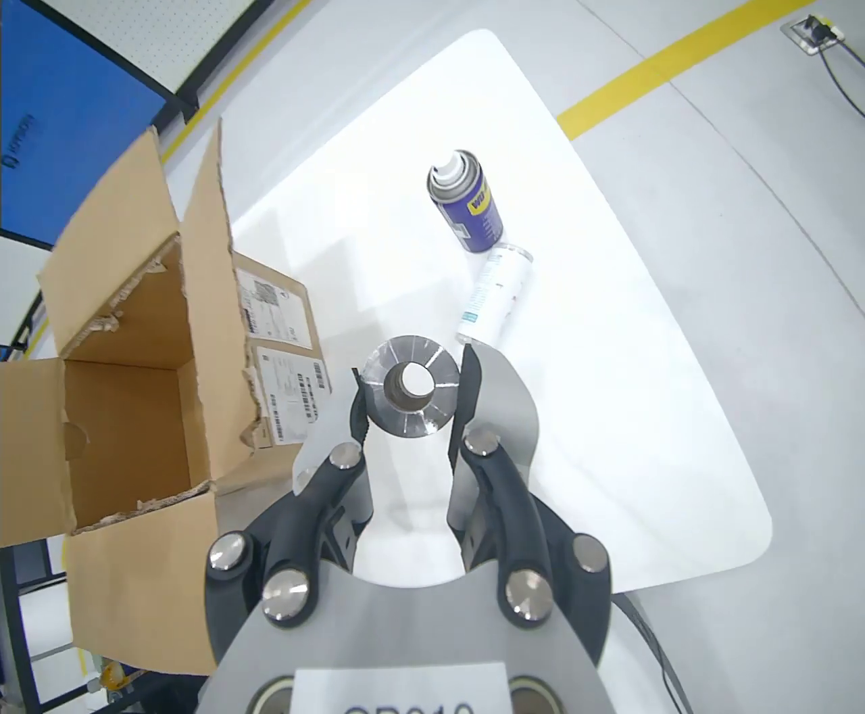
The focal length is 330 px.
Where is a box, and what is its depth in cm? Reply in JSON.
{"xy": [135, 418], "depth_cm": 46.6}
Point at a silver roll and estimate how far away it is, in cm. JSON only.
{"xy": [420, 414], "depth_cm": 11.8}
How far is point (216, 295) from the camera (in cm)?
23.2
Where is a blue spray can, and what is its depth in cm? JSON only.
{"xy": [467, 203], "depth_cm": 25.4}
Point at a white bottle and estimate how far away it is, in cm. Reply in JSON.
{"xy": [492, 295], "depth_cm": 28.3}
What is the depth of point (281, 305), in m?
0.364
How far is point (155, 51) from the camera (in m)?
1.539
